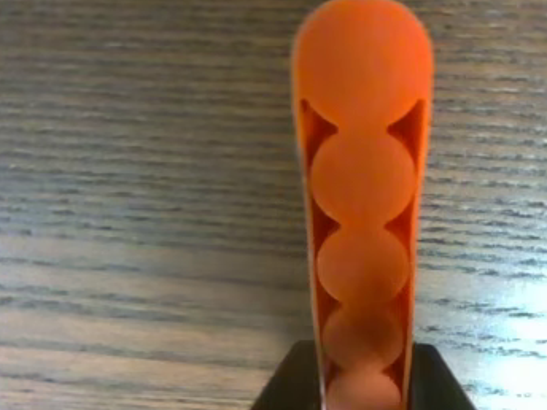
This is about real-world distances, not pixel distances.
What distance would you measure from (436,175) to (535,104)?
0.022m

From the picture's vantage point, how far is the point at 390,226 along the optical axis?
0.252 feet

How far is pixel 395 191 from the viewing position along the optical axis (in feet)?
0.239

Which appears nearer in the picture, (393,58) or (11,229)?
(393,58)

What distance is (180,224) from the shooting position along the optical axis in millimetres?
107

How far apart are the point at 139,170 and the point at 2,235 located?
0.034 m

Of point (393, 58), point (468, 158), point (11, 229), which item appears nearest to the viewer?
point (393, 58)

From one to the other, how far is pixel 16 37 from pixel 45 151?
0.84 inches

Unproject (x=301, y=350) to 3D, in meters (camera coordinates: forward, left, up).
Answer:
(0.089, -0.005, -0.024)

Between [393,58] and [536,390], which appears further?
[536,390]

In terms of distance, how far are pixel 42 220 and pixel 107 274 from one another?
0.65 inches

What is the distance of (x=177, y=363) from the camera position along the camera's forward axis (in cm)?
11.9

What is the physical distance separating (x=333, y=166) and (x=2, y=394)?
0.103m

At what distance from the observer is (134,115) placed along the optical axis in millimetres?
101

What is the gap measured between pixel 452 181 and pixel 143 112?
5.9 cm

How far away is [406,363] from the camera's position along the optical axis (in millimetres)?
83

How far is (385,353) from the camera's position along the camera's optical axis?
0.083 meters

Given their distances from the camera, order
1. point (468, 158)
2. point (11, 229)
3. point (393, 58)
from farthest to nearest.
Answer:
point (11, 229) > point (468, 158) > point (393, 58)

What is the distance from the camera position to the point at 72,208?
0.361 ft

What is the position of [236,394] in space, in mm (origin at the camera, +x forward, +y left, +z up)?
(120, 8, -42)

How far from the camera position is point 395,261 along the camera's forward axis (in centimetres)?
7.7

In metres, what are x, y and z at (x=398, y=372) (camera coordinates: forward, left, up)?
(0.084, -0.021, -0.028)

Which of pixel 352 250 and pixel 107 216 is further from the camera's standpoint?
pixel 107 216
